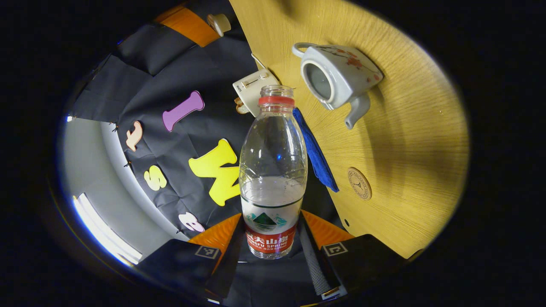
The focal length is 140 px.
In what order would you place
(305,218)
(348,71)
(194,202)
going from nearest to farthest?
(348,71)
(305,218)
(194,202)

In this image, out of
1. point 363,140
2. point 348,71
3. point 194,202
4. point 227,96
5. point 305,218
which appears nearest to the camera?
point 348,71

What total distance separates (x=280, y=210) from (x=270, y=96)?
0.097 m

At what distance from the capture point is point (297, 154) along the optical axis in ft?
0.316

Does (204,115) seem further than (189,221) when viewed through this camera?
No

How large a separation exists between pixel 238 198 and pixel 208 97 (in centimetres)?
62.7

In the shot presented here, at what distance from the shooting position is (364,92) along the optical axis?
80 mm

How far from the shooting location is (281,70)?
356mm

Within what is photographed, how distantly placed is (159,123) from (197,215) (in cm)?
73.7

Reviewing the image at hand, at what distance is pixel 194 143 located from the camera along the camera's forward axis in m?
0.623

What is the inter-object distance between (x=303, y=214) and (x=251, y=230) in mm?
54

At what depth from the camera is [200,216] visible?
29.67 inches

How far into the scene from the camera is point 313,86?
0.383ft

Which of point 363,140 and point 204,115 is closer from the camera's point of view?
point 363,140

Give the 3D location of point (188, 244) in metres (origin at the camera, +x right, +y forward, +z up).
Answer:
(-0.058, 0.061, -0.069)

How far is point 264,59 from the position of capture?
402mm

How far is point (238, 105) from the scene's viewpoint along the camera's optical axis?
56.6 centimetres

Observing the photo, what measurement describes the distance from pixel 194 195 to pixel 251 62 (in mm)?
931

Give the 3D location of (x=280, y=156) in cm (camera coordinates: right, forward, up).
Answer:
(0.5, 9.2, -0.1)

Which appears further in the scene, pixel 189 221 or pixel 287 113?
pixel 189 221

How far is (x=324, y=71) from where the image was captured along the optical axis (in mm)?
78

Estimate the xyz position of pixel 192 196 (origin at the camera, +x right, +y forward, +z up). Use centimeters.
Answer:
(-50.7, 71.9, -29.2)
